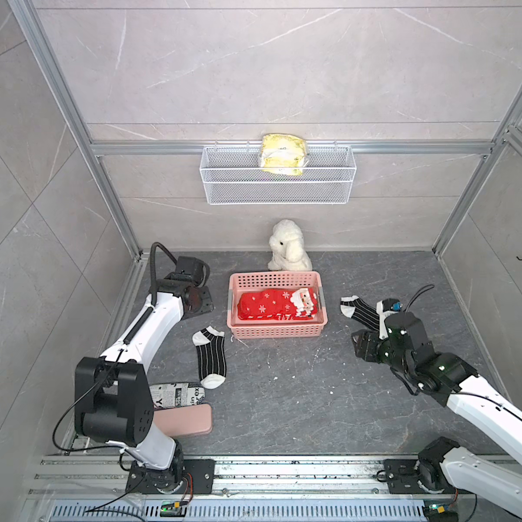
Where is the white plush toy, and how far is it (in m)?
(286, 242), 0.993 m
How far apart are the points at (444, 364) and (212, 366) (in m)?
0.61
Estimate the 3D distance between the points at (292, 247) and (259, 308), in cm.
21.8
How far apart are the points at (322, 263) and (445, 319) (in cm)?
45.2
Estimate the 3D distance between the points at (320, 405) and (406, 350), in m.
0.35
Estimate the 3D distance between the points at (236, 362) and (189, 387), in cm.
15.2
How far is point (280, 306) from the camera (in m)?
1.01
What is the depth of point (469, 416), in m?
0.51
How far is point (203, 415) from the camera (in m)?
0.83
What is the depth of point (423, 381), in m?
0.55
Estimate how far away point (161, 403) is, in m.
0.84
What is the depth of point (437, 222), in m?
1.17
